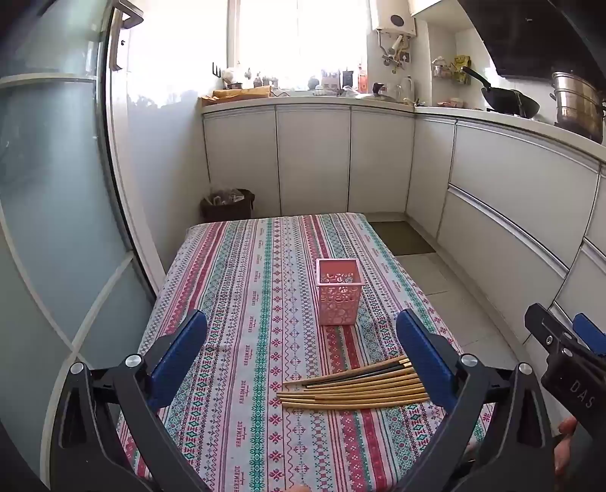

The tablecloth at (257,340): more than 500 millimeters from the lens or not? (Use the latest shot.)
No.
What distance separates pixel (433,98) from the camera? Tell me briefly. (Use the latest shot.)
I'd say 1236 millimeters.
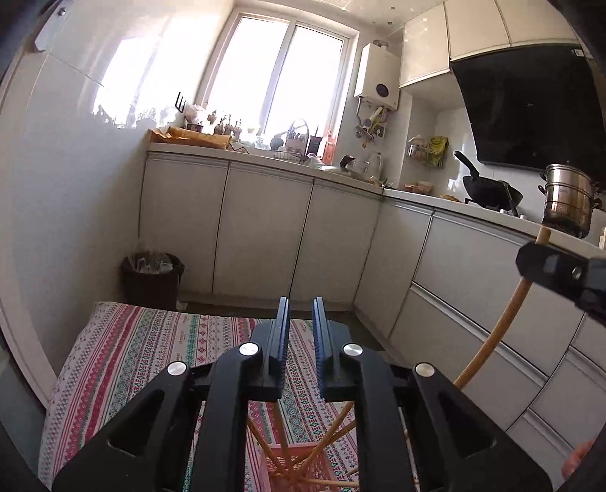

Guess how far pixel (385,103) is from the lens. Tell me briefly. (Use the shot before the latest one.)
I'd say 1081 millimeters.
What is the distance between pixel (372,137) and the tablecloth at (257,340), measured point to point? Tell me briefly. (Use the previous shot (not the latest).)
About 1231 millimeters.
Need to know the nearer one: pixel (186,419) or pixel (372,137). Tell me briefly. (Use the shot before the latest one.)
Pixel (186,419), I think.
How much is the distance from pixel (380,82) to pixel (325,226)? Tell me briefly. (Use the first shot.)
Roughly 1520 millimeters.
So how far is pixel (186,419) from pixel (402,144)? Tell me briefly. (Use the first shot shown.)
They're about 1514 millimeters apart.
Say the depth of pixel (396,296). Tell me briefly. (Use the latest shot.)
Maybe 1040 millimeters.
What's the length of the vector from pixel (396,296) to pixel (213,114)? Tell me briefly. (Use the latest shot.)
Around 1596 millimeters.
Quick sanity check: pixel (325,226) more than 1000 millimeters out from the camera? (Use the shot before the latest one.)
No.
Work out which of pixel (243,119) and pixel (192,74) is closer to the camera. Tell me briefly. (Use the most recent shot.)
Pixel (192,74).
